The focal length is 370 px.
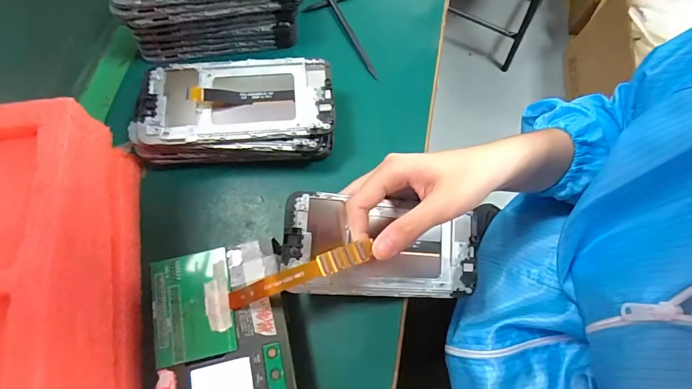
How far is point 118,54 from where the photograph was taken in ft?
1.29

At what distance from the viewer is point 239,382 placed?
258 mm

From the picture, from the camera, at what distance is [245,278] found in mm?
278

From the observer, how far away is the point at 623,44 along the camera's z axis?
1.05 m

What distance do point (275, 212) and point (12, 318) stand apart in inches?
7.08

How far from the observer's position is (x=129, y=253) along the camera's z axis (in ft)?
0.99

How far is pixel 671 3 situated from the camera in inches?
38.80

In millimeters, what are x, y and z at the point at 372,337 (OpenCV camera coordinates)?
(22, 117, 303)

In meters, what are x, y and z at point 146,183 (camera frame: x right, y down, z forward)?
(-0.182, -0.010, 0.339)

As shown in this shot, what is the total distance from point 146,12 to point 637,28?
3.935ft

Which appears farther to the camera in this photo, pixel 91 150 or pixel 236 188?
pixel 236 188

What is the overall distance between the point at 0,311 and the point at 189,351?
10.8cm

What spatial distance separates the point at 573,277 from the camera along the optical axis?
31.5 centimetres

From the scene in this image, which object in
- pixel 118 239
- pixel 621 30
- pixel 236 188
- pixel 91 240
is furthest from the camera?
pixel 621 30

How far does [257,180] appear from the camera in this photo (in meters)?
0.34

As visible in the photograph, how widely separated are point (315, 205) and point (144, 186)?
0.17m

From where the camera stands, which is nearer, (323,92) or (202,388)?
(202,388)

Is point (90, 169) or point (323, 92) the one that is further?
point (323, 92)

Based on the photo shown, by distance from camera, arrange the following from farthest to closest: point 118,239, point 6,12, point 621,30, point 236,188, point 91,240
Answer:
point 621,30, point 6,12, point 236,188, point 118,239, point 91,240

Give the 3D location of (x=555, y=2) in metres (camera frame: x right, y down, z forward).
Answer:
(0.757, -0.692, 1.338)

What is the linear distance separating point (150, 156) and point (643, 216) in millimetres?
386

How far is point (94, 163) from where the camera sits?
26.7 centimetres

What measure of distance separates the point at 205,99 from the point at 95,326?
0.18 m
